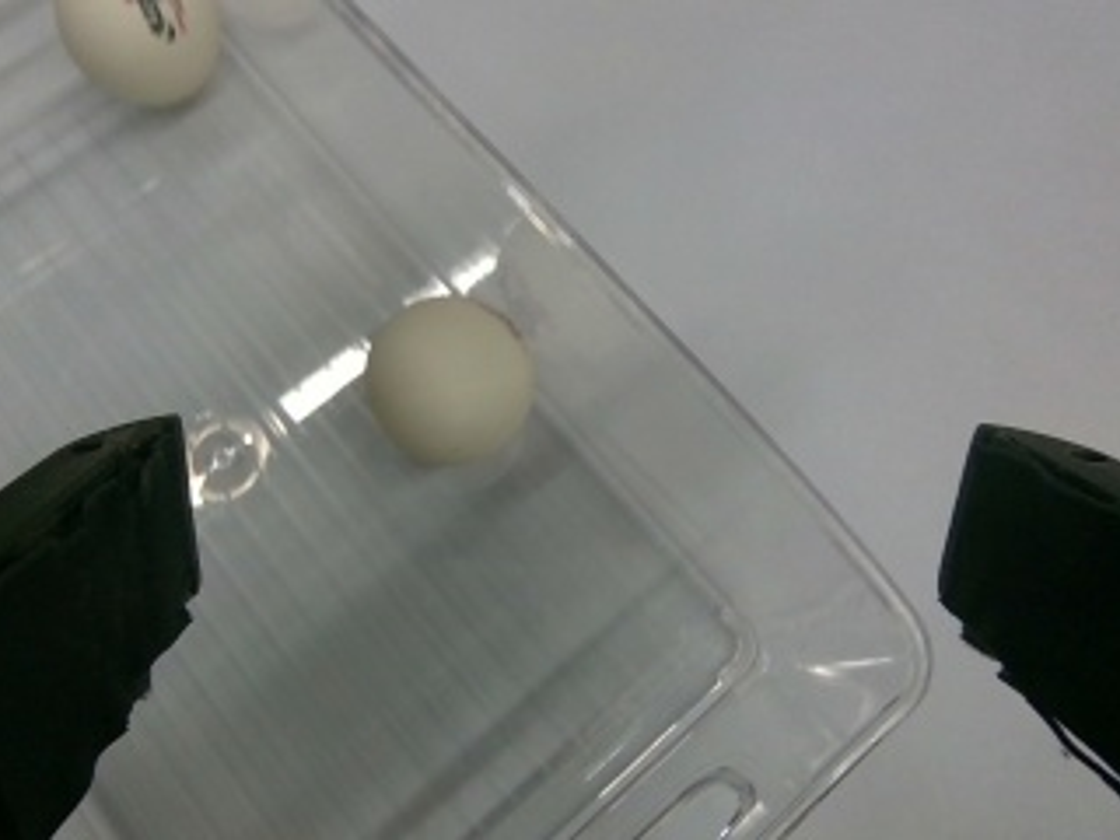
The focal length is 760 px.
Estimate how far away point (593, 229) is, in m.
0.219
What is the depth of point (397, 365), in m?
0.185
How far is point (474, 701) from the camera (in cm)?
18.8
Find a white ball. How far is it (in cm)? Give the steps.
Pixel: (138, 43)
Edge pixels: (68, 52), (218, 52)
Size in pixels = 218 − 68 = 150 px
Actual size ≈ 3.7 cm
Distance = focal length × actual size ÷ size in pixels = 760 × 3.7 ÷ 150 = 18.7 cm
